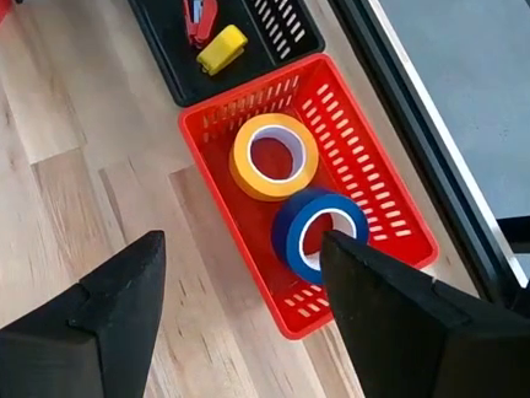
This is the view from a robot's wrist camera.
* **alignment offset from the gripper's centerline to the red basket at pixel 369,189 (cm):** right 10.3, then down 5.1
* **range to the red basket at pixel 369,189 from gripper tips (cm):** 19.8
